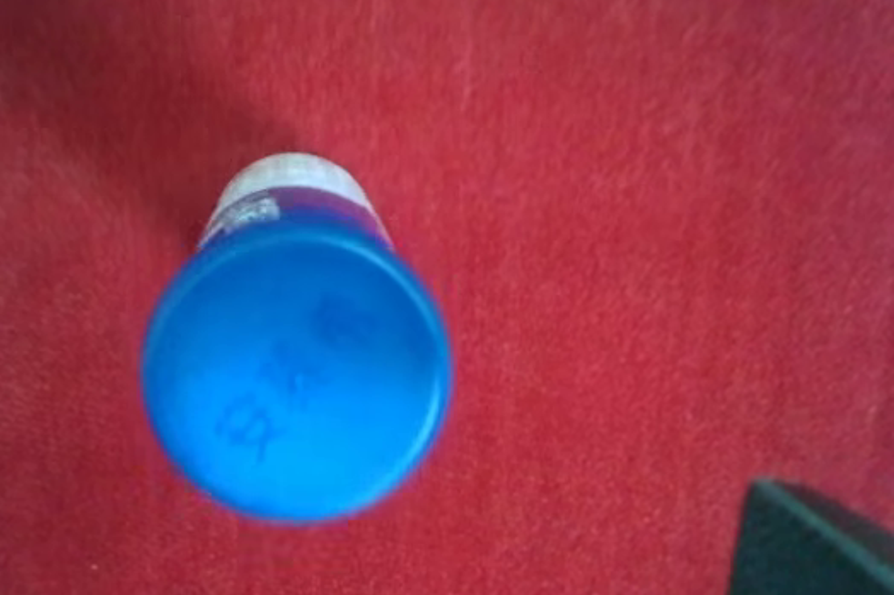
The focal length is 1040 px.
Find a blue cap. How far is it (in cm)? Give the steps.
Pixel: (294, 374)
Edge pixels: (190, 263), (406, 479)
Size in pixels = sqrt((406 - 190)^2 + (479 - 263)^2) = 305 px
Actual size ≈ 4.9 cm
Depth = focal length * actual size / size in pixels = 1040 * 4.9 / 305 = 16.7 cm
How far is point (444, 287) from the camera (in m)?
0.351
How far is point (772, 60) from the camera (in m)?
0.340
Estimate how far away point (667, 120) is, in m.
0.343
